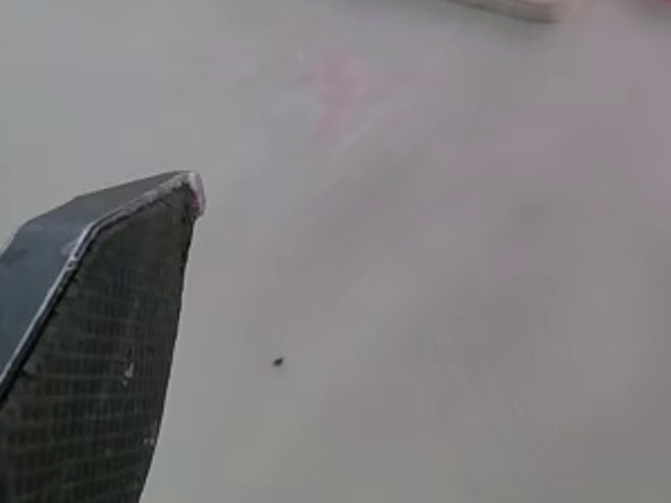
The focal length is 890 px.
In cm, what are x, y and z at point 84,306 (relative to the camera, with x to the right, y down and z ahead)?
(-2.0, 0.4, 7.3)

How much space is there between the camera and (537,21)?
216 mm

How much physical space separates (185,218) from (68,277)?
3.0cm

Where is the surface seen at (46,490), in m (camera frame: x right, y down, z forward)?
(-0.021, 0.017, 0.068)

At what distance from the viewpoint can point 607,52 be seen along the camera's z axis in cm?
20.8

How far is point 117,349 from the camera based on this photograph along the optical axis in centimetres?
8.0

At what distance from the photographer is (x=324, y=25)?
0.750 ft

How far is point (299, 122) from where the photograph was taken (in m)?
0.216

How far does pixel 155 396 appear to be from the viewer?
0.091m

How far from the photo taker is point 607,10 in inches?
8.40

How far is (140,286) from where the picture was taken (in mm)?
86

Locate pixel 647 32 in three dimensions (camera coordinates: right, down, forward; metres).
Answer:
(0.077, -0.054, 0.208)

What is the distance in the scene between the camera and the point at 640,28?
0.209 metres
